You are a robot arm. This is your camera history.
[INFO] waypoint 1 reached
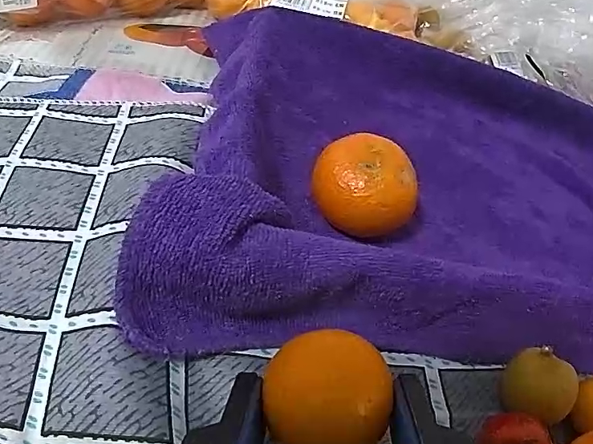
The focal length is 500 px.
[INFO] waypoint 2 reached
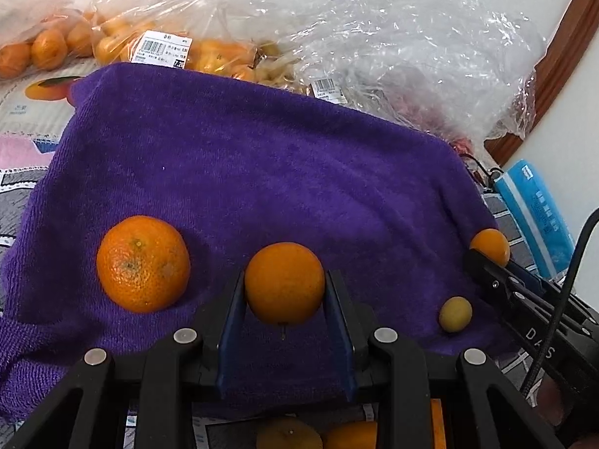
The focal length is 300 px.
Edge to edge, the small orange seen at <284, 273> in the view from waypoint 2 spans 0.030 metres.
